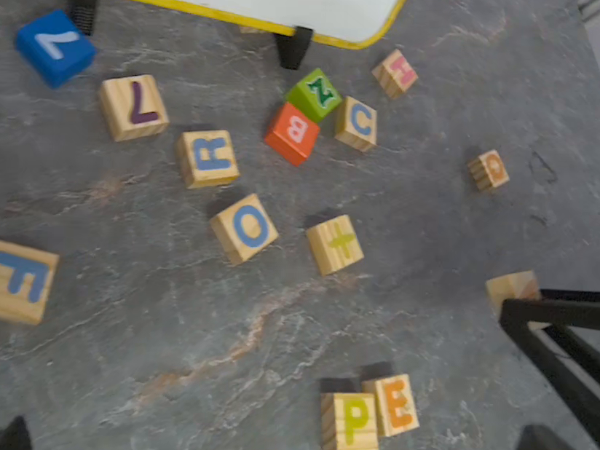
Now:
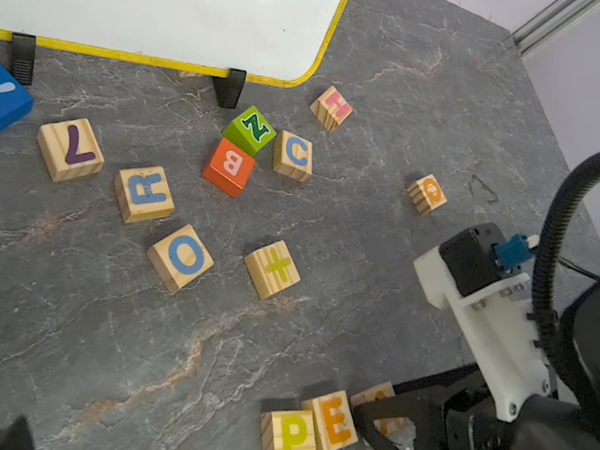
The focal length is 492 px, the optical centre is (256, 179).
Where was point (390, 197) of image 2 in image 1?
[451, 172]
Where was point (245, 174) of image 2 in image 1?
[309, 141]
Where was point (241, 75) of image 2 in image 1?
[307, 33]
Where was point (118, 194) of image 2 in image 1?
[180, 158]
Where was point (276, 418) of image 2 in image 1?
[338, 399]
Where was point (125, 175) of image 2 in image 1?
[189, 138]
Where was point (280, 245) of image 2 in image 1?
[344, 219]
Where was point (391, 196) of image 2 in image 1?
[452, 171]
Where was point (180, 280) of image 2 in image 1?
[244, 252]
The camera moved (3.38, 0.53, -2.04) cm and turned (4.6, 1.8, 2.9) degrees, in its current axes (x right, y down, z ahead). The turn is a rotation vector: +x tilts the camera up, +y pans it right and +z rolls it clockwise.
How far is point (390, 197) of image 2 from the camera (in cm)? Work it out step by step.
Same point in image 1: (451, 172)
Lens distortion: small
With the camera's turn undone = (451, 172) rotated by (-4.6, -1.8, -2.9) degrees = (434, 202)
Parallax in x = 434 - 390 = 44 px
Pixels from centre = 434 - 256 = 178 px
Depth = (focal length * move right - pixels from centre * move ahead) / parallax = (492 * 3.38 - 178 * (-2.04)) / 44 = (1662.96 - (-363.12)) / 44 = 2026.08 / 44 = 46.0 cm
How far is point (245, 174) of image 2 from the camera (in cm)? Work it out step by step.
Same point in image 1: (309, 141)
Lens distortion: small
With the camera's turn undone = (309, 141) rotated by (-4.6, -1.8, -2.9) degrees = (292, 178)
Parallax in x = 292 - 245 = 47 px
Pixels from centre = 292 - 256 = 36 px
Depth = (focal length * move right - pixels from centre * move ahead) / parallax = (492 * 3.38 - 36 * (-2.04)) / 47 = (1662.96 - (-73.44)) / 47 = 1736.4 / 47 = 36.9 cm
